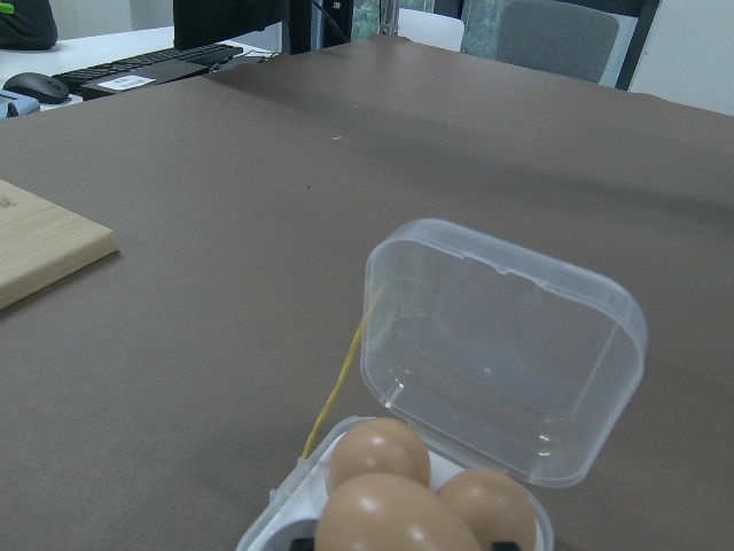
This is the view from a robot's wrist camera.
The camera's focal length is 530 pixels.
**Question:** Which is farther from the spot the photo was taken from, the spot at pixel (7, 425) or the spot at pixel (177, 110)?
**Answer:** The spot at pixel (177, 110)

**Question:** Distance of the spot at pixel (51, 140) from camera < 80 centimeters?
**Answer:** Yes

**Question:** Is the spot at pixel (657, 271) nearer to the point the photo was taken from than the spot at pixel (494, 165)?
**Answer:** Yes

